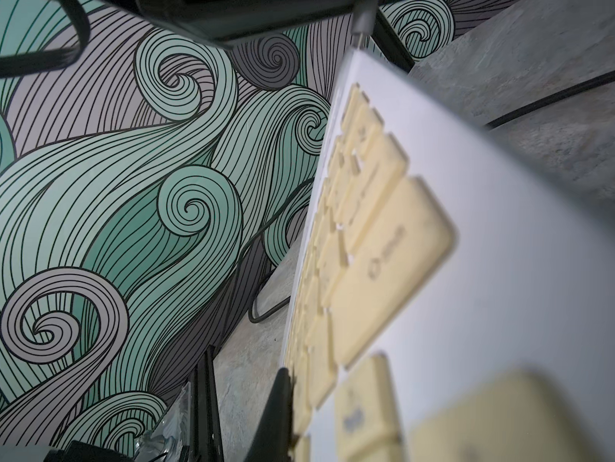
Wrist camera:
**Question:** What is the depth value of pixel (570, 116)? I need it in m. Tell me briefly.
**Answer:** Roughly 0.222 m.

**Question:** Of pixel (222, 313) and pixel (140, 251), which one is farther from the camera? Answer in a sentence.
**Answer:** That would be pixel (222, 313).

**Question:** what is distance between pixel (570, 116) and pixel (140, 251)
I need it in m. Tell me briefly.
**Answer:** Estimated: 0.564 m.

